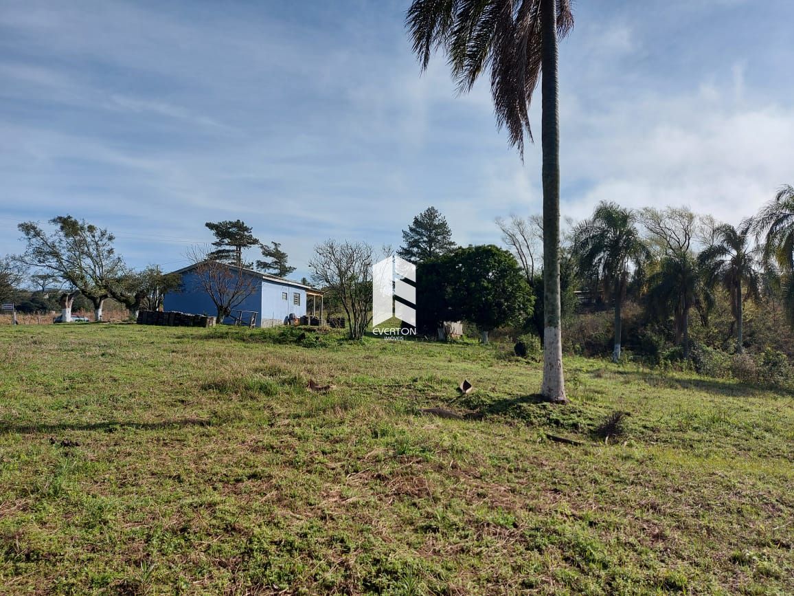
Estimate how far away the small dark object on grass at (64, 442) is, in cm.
448.0
